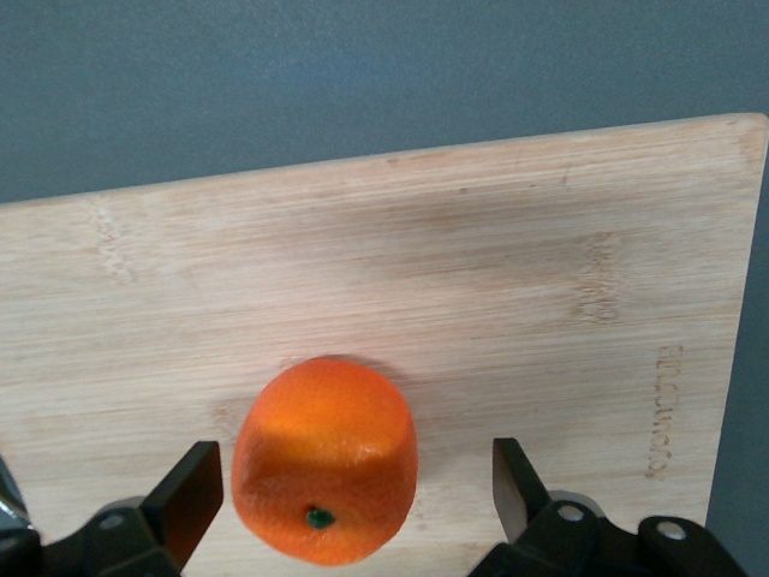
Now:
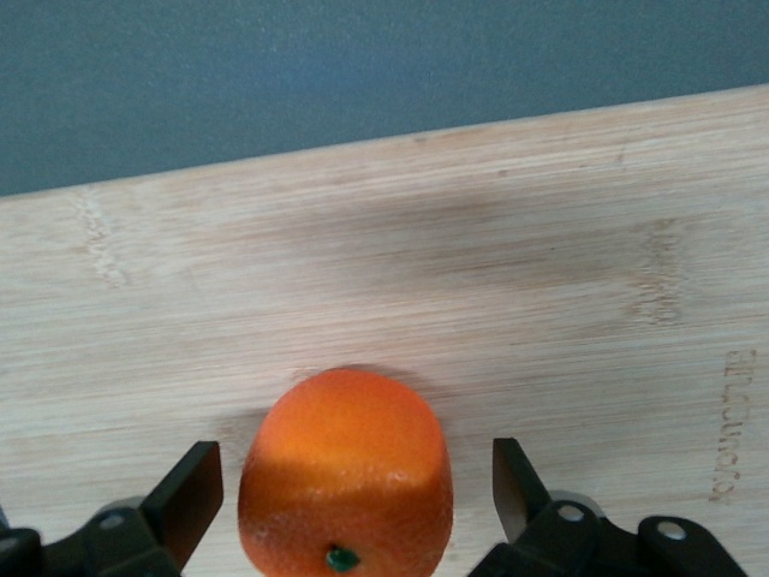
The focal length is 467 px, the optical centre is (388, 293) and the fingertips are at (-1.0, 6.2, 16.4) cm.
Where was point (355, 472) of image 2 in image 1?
[331, 444]
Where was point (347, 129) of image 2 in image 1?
[330, 147]
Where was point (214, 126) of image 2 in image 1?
[212, 143]
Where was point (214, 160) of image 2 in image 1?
[212, 173]
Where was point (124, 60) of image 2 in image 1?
[132, 83]
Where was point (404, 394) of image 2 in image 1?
[377, 381]
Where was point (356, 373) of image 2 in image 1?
[335, 362]
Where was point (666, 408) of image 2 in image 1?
[607, 395]
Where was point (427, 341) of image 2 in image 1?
[398, 335]
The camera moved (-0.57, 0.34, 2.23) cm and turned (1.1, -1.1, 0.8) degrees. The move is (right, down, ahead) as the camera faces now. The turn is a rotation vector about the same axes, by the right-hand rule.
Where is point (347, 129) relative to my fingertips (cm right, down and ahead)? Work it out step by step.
Match in image 1: (330, 147)
Lens distortion: small
Without the rotation = (330, 147) rotated by (-1.1, 1.1, -0.8) degrees = (337, 158)
Parallax in y = 158 - 129 = 29 px
Pixels from centre = 158 - 293 = -135 px
Depth = (focal length · move down - pixels from centre · move ahead) / parallax = (467 · 0.34 - (-135) · 2.23) / 29 = (158.78 - (-301.05)) / 29 = 459.83 / 29 = 15.9 cm
Right of the camera = (x - centre x) · depth / focal length = (347 - 388) · 15.9 / 467 = -1.4 cm
Down from the camera = (y - centre y) · depth / focal length = (129 - 293) · 15.9 / 467 = -5.6 cm
Offset = (right, down, depth) - fingertips = (-1.4, -5.6, 15.9) - (-1.0, 6.2, 16.4) = (-0.4, -11.8, -0.5) cm
Between the fingers? no
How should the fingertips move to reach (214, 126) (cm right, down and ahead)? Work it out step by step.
Match in image 1: (212, 143)
Lens distortion: small
Without the rotation = (212, 143) rotated by (-1.1, 1.1, -0.8) degrees = (221, 156)
Parallax in y = 156 - 126 = 30 px
Pixels from centre = 156 - 293 = -137 px
Depth = (focal length · move down - pixels from centre · move ahead) / parallax = (467 · 0.34 - (-137) · 2.23) / 30 = (158.78 - (-305.51)) / 30 = 464.29 / 30 = 15.5 cm
Right of the camera = (x - centre x) · depth / focal length = (214 - 388) · 15.5 / 467 = -5.8 cm
Down from the camera = (y - centre y) · depth / focal length = (126 - 293) · 15.5 / 467 = -5.5 cm
Offset = (right, down, depth) - fingertips = (-5.8, -5.5, 15.5) - (-1.0, 6.2, 16.4) = (-4.8, -11.7, -0.9) cm
Between the fingers? no
